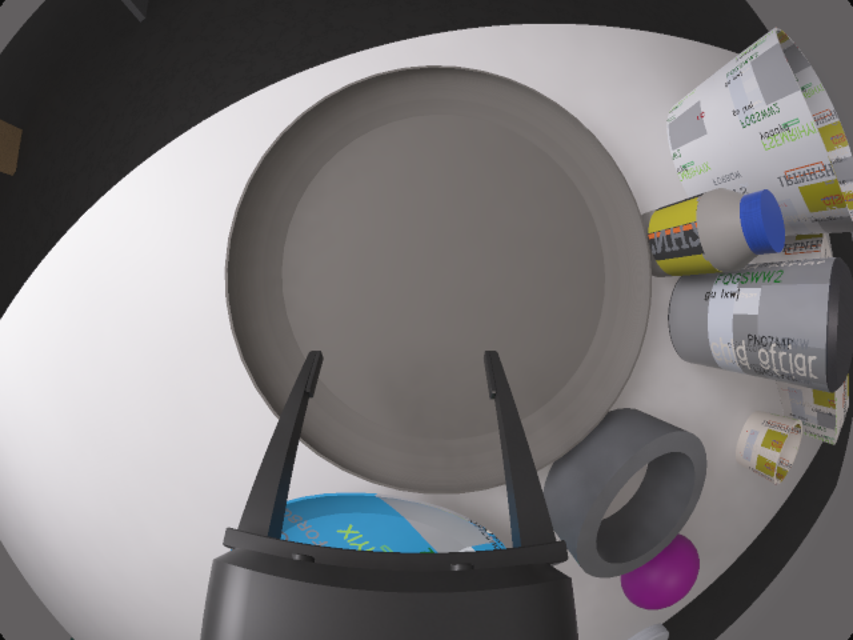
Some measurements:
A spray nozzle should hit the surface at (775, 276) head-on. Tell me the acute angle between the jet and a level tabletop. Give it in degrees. 0
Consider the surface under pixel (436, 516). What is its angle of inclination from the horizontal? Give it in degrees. 29
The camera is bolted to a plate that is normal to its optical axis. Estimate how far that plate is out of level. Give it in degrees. 6
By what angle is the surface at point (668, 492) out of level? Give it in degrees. 90
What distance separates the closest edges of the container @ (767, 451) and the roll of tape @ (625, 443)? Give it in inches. 4.8
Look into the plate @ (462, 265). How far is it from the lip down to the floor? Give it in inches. 0.5
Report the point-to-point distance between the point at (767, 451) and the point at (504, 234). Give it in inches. 11.9
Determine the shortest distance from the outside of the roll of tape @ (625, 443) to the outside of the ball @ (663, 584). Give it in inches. 0.9
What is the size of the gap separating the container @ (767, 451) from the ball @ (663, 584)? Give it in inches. 3.9
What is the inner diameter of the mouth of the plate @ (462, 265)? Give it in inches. 8.8
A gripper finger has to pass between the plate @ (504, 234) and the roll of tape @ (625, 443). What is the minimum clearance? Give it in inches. 0.3
